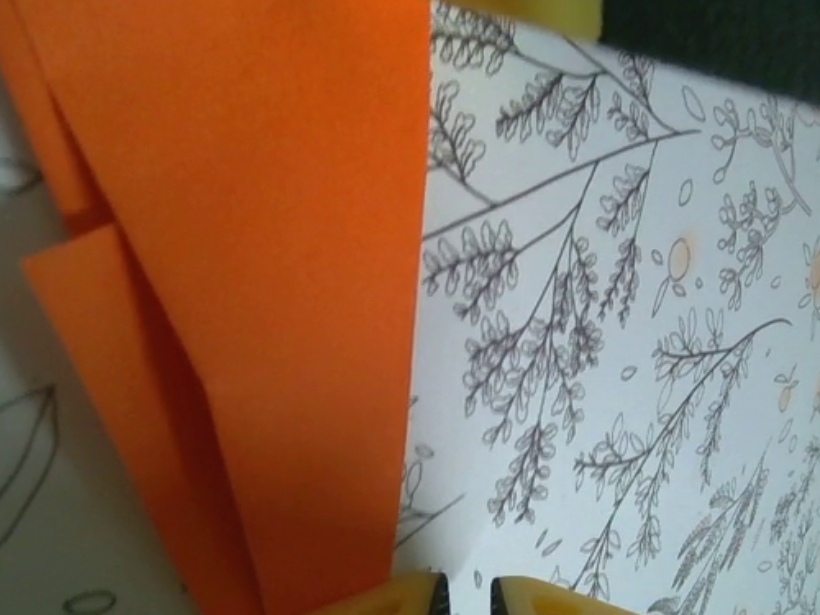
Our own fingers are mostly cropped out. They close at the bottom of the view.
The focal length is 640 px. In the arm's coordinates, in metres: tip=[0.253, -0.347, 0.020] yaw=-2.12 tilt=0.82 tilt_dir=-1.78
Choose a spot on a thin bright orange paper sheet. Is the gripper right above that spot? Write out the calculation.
Thin bright orange paper sheet: pixel (245, 113)
Where the gripper would land: (437, 586)
Offset right in the image ≈ -0.028 m
Offset up in the image ≈ 0.065 m
Image right, in the arm's axes = (cos(yaw), sin(yaw)) = (cos(-2.12), sin(-2.12)) = (-0.522, -0.853)
Image up, in the arm's axes = (-sin(yaw), cos(yaw)) = (0.853, -0.522)
Move = offset right × image right + offset up × image up = -0.028 × (-0.522, -0.853) + 0.065 × (0.853, -0.522) = (0.070, -0.010) m
Goal = tip + move = (0.253, -0.347) + (0.070, -0.010) = (0.323, -0.357) m
Length of the move = √(0.070² + (-0.010)²) = 0.071 m
Lined up (within 0.02 m)? 0.071 ≥ 0.02, so no
